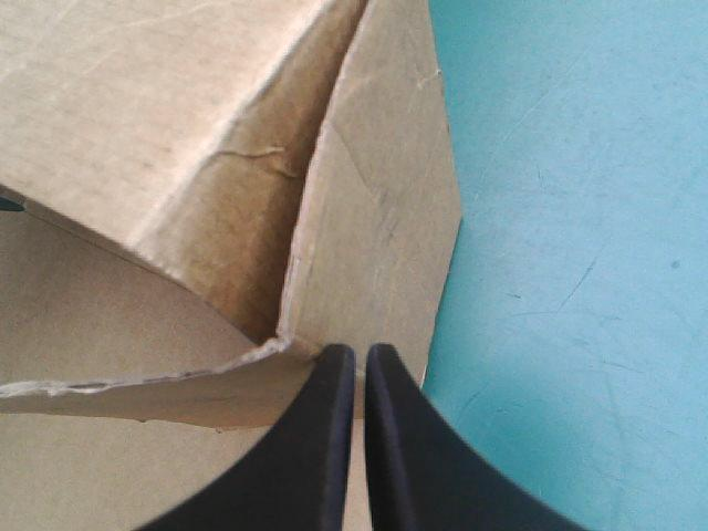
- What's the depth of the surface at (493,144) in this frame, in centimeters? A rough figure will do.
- Looks like 30 cm.
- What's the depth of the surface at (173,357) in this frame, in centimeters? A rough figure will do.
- Looks like 32 cm.
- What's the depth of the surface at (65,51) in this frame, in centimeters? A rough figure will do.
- Looks like 12 cm.
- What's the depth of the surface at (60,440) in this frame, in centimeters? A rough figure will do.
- Looks like 32 cm.
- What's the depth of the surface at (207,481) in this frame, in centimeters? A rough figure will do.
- Looks like 29 cm.
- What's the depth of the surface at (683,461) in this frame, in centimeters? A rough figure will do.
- Looks like 24 cm.
